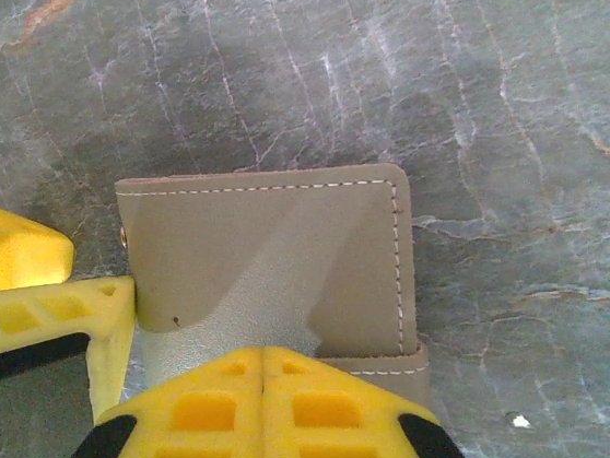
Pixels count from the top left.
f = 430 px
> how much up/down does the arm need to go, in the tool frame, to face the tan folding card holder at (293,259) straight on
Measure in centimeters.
up: 1.8
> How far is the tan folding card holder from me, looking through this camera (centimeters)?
9.9
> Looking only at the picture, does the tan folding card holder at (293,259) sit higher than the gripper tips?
yes
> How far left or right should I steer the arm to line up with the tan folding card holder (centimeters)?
right: 0.6
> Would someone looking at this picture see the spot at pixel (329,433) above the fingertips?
no
